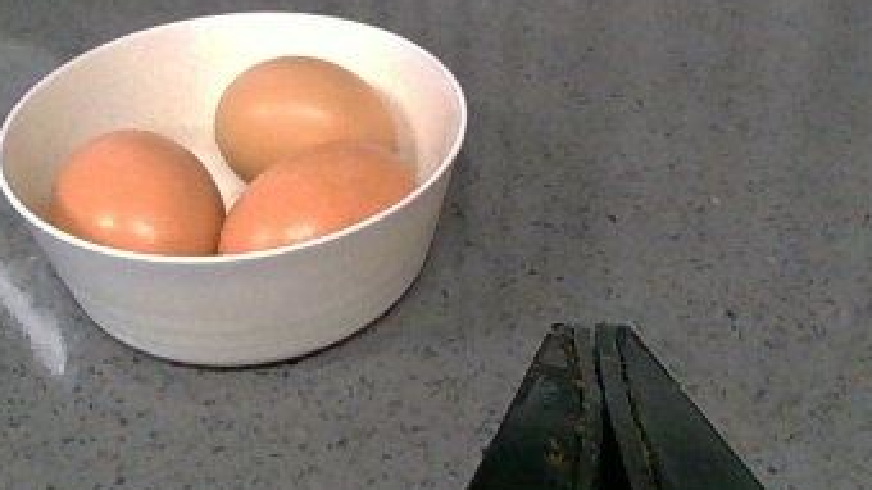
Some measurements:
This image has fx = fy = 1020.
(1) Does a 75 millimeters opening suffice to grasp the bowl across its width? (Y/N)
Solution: N.
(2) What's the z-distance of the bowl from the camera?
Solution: 232 millimeters.
